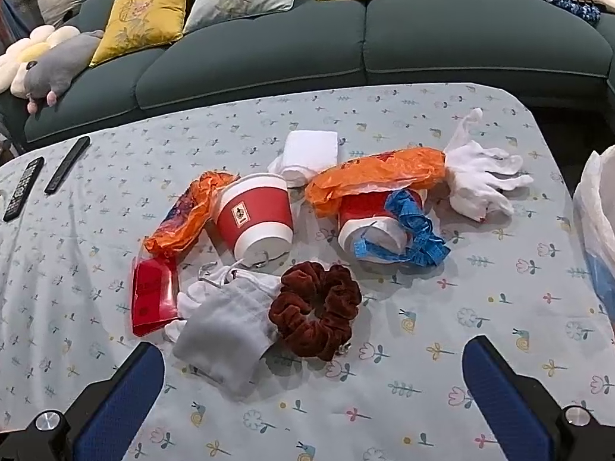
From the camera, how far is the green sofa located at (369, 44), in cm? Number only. 81.8
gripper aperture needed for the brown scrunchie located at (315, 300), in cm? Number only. 6.3
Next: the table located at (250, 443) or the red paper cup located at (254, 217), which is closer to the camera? table
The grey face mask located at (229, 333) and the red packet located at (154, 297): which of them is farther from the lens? red packet
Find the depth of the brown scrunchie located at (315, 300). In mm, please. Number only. 295
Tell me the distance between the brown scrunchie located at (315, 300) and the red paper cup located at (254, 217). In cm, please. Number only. 10.2
